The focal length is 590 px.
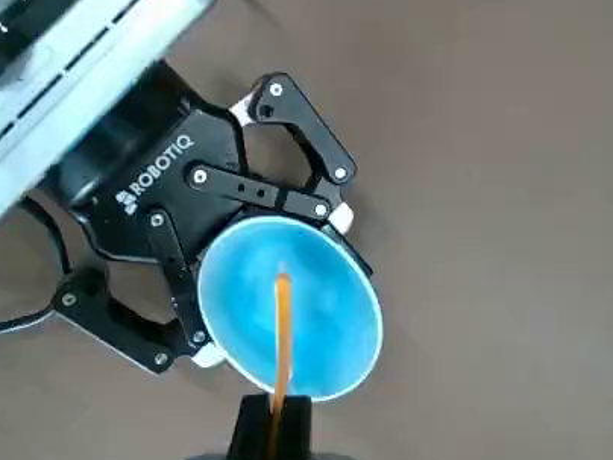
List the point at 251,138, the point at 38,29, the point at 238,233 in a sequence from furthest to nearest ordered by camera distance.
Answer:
1. the point at 251,138
2. the point at 238,233
3. the point at 38,29

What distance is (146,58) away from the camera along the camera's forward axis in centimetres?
16.1

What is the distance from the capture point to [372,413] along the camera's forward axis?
33.7 centimetres

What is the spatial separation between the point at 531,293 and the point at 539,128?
0.095 metres

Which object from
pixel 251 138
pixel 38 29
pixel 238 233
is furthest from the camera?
pixel 251 138

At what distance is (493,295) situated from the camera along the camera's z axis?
337 millimetres

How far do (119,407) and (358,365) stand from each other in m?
0.158

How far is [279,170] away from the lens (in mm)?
330

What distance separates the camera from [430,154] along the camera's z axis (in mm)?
333

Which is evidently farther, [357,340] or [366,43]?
[366,43]

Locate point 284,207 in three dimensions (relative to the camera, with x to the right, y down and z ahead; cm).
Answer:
(-1.0, -1.0, 25.7)

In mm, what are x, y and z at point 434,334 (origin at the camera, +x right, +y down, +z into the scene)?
(73, 60, 336)

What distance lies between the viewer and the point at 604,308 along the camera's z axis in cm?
33.9

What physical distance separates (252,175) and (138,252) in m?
0.058

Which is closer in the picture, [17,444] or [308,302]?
[308,302]

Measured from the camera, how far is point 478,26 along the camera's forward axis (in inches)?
13.03

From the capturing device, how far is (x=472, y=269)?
1.101 feet

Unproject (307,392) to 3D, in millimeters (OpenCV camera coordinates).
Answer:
(0, 69, 251)

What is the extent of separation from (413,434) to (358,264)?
0.462 feet

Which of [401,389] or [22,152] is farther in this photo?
[401,389]

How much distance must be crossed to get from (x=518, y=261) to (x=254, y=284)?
0.161 metres

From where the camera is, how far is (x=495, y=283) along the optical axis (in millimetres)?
336

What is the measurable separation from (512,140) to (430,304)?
10.5cm
